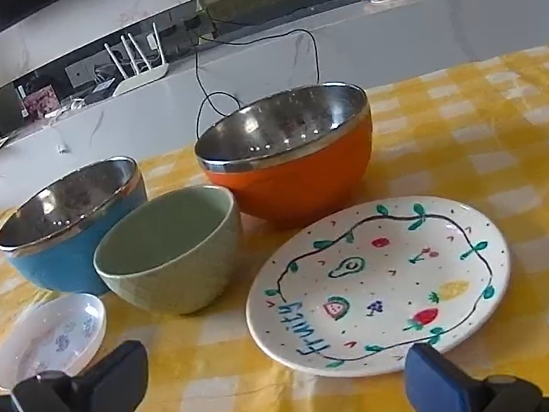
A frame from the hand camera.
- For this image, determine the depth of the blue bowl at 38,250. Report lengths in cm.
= 33.3
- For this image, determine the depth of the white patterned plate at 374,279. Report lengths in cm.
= 28.7
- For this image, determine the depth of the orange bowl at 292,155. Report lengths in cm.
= 31.4
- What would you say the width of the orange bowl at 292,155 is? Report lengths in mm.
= 103
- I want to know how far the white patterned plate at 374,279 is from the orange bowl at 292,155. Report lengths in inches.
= 3.5
